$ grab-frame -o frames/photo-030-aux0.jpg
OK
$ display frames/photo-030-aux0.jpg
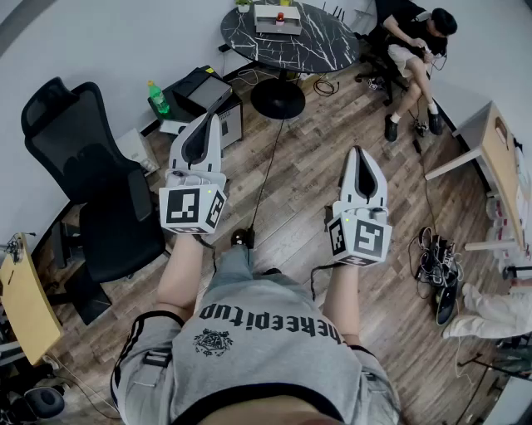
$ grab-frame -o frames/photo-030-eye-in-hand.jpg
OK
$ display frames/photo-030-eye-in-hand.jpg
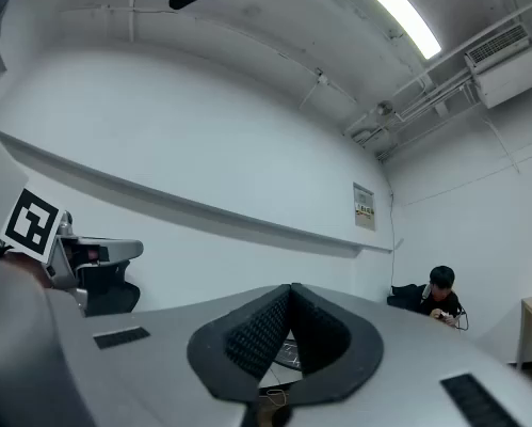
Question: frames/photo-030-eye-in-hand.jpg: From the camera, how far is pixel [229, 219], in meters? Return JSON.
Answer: {"result_m": 1.27}

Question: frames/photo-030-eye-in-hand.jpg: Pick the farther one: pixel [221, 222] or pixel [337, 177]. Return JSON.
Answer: {"result": "pixel [337, 177]"}

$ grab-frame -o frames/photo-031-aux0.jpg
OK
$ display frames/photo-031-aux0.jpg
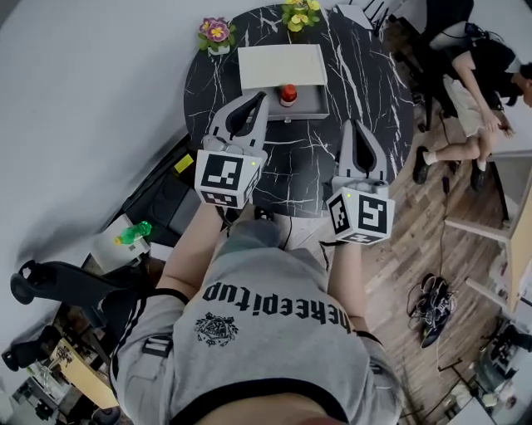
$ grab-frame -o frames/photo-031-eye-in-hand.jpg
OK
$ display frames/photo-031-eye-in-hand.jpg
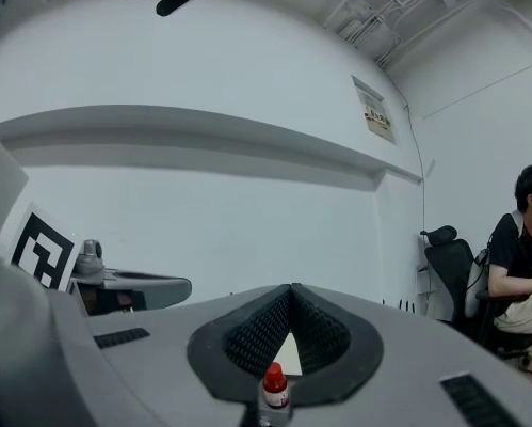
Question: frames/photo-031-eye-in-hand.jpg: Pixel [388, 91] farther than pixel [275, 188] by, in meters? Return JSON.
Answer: {"result_m": 0.42}

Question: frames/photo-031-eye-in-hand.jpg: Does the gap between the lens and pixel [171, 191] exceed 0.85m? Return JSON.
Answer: {"result": false}

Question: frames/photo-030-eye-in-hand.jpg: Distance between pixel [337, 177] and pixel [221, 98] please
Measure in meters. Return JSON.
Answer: {"result_m": 1.48}

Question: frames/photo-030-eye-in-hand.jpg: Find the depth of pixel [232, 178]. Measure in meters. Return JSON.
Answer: {"result_m": 1.20}

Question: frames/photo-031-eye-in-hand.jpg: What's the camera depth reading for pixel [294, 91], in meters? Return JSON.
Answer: {"result_m": 0.63}

